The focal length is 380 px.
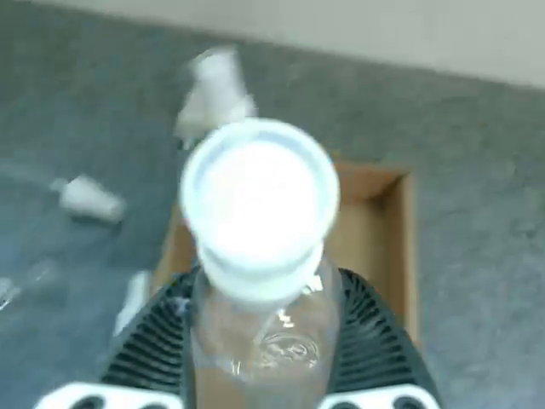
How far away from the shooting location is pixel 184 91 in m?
0.343

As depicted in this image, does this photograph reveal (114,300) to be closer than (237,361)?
No

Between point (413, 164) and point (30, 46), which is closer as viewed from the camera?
point (413, 164)

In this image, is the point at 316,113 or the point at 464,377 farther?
the point at 316,113

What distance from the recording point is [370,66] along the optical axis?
0.352 m

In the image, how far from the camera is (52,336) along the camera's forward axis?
0.256 meters

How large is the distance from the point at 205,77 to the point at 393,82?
0.743ft

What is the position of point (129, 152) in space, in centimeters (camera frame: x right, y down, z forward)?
(-12.6, -4.3, 31.7)

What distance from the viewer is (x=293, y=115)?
33.0 cm

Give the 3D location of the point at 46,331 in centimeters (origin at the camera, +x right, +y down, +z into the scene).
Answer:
(-15.8, 8.4, 25.8)

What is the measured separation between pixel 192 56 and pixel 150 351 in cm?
32.7

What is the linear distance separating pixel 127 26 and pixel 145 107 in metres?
0.103

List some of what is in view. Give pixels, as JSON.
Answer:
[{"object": "clear bottle", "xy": [256, 324]}]

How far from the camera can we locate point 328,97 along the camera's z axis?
13.28 inches

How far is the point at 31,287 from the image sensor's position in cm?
27.0

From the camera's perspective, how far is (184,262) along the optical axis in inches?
10.22

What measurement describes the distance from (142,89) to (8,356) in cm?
23.0

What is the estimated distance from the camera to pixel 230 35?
37.1cm
